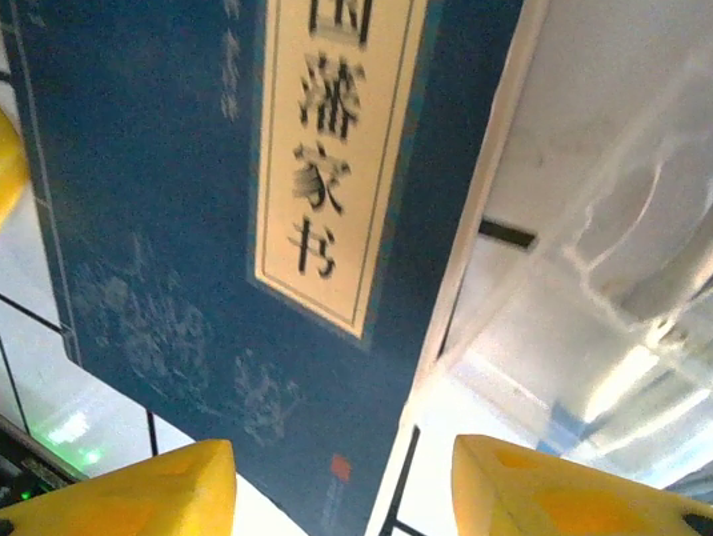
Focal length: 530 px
**Depth of the dark blue book seen at column 169, row 186 from the viewer in inches? Answer in a sentence.**
The dark blue book seen at column 169, row 186 is at a depth of 4.8 inches.

**Pixel column 281, row 175: more than 9 inches from the lens or not?**
no

**How far from the camera would you say pixel column 484, row 44 is in inches? Answer in a sentence.**
From where the picture was taken, pixel column 484, row 44 is about 3.1 inches away.

